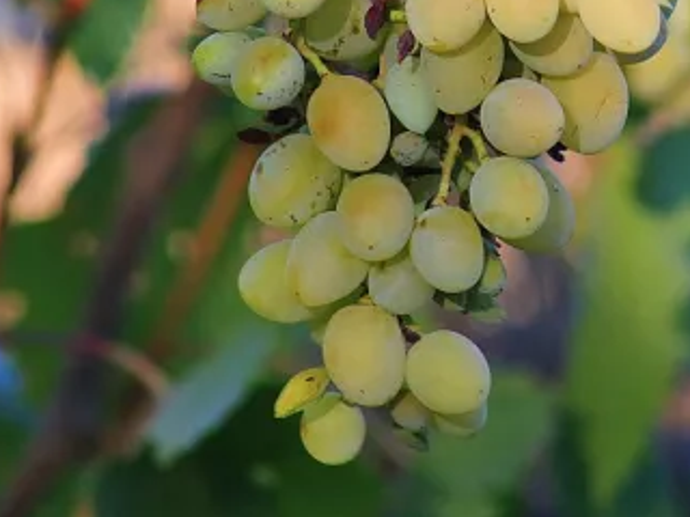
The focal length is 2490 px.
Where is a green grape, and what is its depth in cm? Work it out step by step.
Pixel: (365, 354)
Opposite edges: (354, 306), (376, 406)
Apparent size = √((376 − 354)² + (406 − 306)²) = 102 px
Physical size ≈ 2.3 cm
Depth = focal length × physical size ÷ apparent size = 2490 × 2.3 ÷ 102 = 56.1 cm
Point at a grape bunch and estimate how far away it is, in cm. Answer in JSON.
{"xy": [432, 33], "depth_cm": 52.9}
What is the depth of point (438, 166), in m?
0.57
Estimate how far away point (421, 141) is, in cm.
55.9
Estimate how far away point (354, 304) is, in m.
0.58
